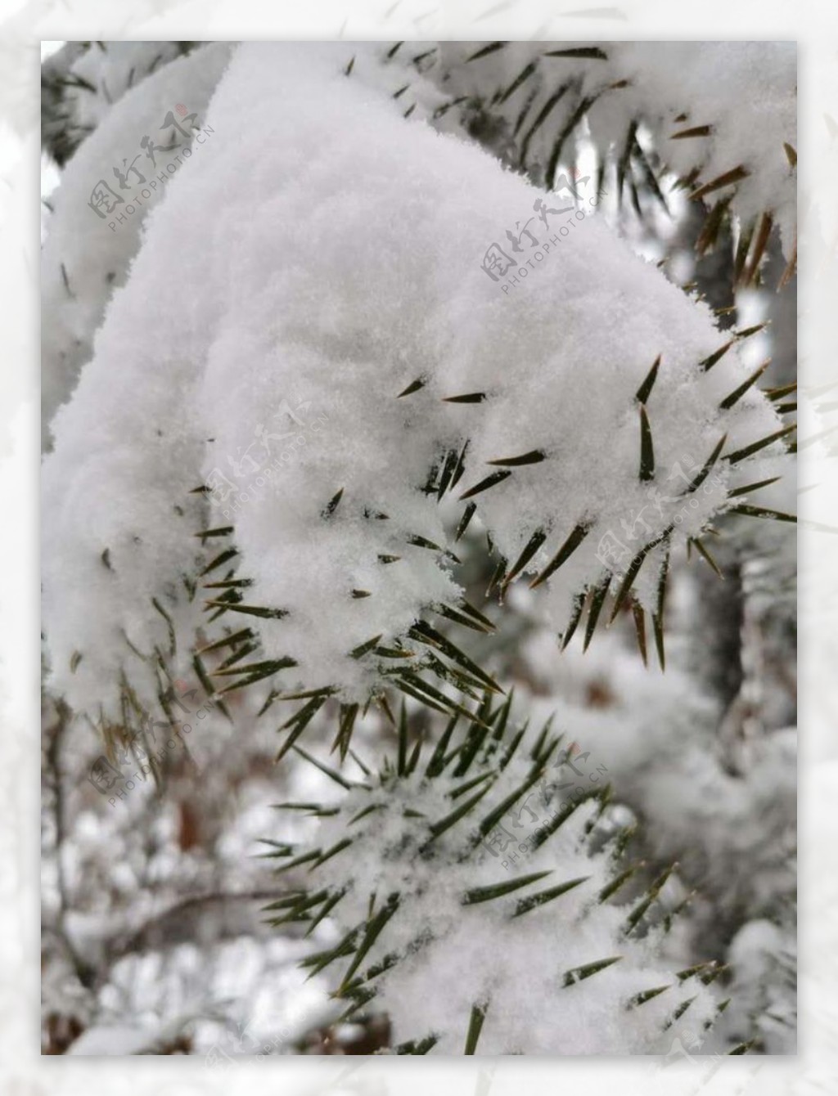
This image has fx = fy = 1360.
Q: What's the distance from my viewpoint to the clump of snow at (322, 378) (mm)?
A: 435 mm
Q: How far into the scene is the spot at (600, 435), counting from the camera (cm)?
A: 40.5 cm
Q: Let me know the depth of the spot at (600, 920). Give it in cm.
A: 56.1 cm
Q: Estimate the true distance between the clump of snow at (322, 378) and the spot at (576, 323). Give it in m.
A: 0.083 m
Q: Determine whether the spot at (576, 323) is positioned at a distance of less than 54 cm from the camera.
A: Yes
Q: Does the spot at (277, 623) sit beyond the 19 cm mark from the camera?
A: Yes
